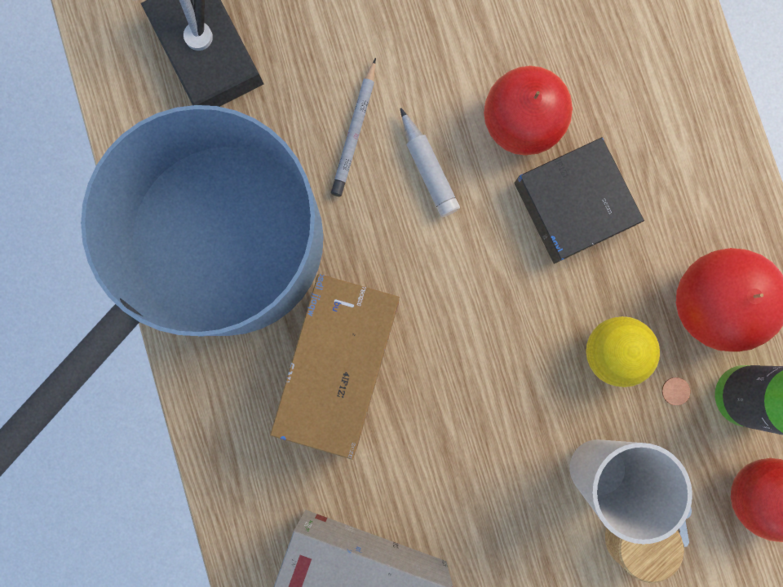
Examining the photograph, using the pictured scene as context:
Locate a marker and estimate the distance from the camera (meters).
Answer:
(429, 168), 0.615 meters

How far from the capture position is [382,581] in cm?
53.3

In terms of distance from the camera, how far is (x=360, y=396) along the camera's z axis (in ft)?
1.787

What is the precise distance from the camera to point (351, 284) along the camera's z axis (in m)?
0.552

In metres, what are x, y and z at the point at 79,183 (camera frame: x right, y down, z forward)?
(-0.641, -0.225, 1.508)

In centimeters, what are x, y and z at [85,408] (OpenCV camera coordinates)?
(-61.3, 23.1, 147.1)

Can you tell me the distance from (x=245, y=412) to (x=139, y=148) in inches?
9.03

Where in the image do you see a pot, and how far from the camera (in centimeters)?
(185, 242), 62.4 centimeters

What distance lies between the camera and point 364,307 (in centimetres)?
55.0

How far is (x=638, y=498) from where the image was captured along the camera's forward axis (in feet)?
1.864

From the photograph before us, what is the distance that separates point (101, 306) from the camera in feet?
4.879

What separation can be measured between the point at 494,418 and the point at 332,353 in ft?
0.522

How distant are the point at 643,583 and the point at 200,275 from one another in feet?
1.473

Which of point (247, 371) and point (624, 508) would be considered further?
point (247, 371)

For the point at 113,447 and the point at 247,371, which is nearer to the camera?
the point at 247,371

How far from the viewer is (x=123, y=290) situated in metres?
0.561

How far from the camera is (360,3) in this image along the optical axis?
2.116 feet

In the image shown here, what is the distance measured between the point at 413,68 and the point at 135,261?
11.47 inches

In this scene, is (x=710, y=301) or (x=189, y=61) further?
(x=189, y=61)
